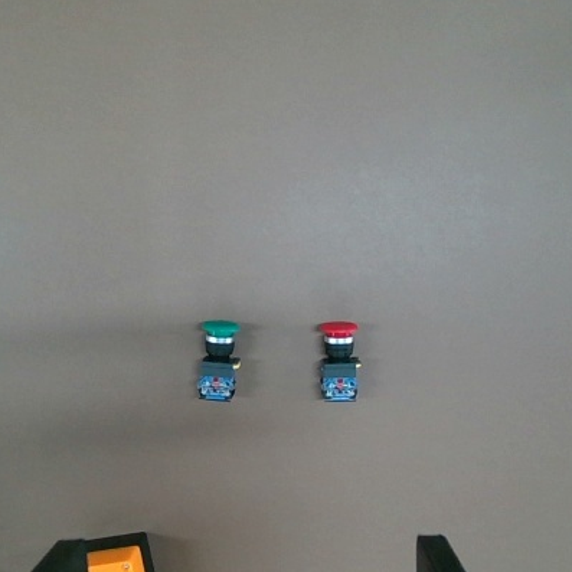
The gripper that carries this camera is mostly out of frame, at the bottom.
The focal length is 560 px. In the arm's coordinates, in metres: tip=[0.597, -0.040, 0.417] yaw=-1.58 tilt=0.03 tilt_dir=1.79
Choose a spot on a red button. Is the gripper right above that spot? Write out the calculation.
Red button: at (336, 360)
Where the gripper would land: (286, 351)
Gap right in the image ≈ 0.051 m
Gap up in the image ≈ -0.008 m
Image right, in the arm's axes = (cos(yaw), sin(yaw)) = (cos(-1.58), sin(-1.58)) = (-0.009, -1.000)
Image up, in the arm's axes = (-sin(yaw), cos(yaw)) = (1.000, -0.009)
Move = gap right · image right + gap up · image up = 0.051 · (-0.009, -1.000) + (-0.008) · (1.000, -0.009) = (-0.008, -0.051) m
Goal = tip + move = (0.597, -0.040) + (-0.008, -0.051) = (0.589, -0.091) m
Length of the move = √((-0.008)² + (-0.051)²) = 0.052 m
Lined up (within 0.02 m)? 0.052 ≥ 0.02, so no
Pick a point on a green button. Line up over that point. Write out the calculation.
Green button: at (216, 360)
Where the gripper would land: (286, 351)
Gap right in the image ≈ -0.069 m
Gap up in the image ≈ -0.006 m
Image right, in the arm's axes = (cos(yaw), sin(yaw)) = (cos(-1.58), sin(-1.58)) = (-0.009, -1.000)
Image up, in the arm's axes = (-sin(yaw), cos(yaw)) = (1.000, -0.009)
Move = gap right · image right + gap up · image up = -0.069 · (-0.009, -1.000) + (-0.006) · (1.000, -0.009) = (-0.005, 0.069) m
Goal = tip + move = (0.597, -0.040) + (-0.005, 0.069) = (0.592, 0.029) m
Length of the move = √((-0.005)² + 0.069²) = 0.069 m
Lined up before the move (within 0.02 m)? 0.069 ≥ 0.02, so no
